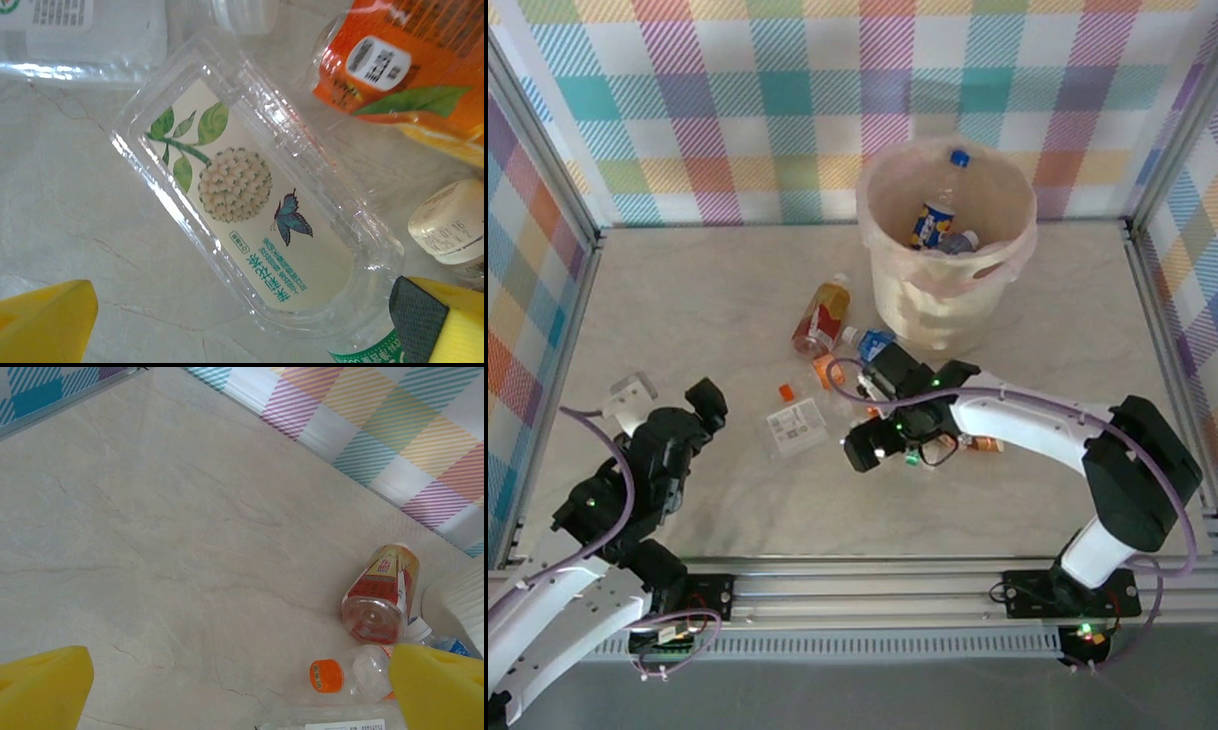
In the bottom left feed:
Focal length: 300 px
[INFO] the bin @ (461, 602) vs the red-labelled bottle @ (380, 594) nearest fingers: The red-labelled bottle.
